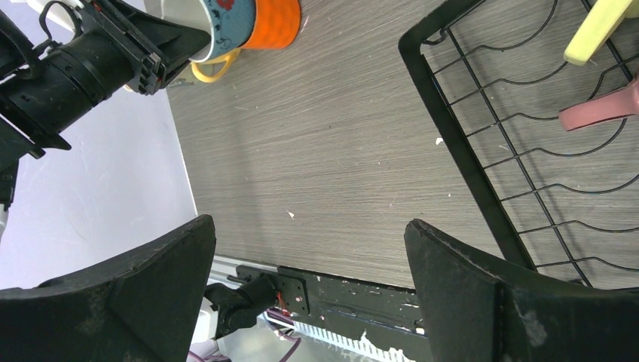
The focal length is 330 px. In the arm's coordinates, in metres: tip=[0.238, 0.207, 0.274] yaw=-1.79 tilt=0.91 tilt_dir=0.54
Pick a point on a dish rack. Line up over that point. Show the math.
Dish rack: pixel (452, 136)
Spot straight below the gripper: (457, 161)
Offset right in the picture ≈ -0.010 m
Offset up in the picture ≈ 0.021 m
Picture right, in the arm's axes = (cos(yaw), sin(yaw)) = (cos(-1.79), sin(-1.79)) = (-0.217, -0.976)
Picture up, in the arm's axes = (-sin(yaw), cos(yaw)) = (0.976, -0.217)
Move = offset right * picture right + offset up * picture up = -0.010 * (-0.217, -0.976) + 0.021 * (0.976, -0.217) = (0.023, 0.005) m
New position = tip + move = (0.238, 0.207) + (0.023, 0.005) = (0.261, 0.212) m
Length of the move = sqrt(0.023^2 + 0.005^2) = 0.024 m
Already lined up (within 0.02 m)? 0.024 >= 0.02, so no
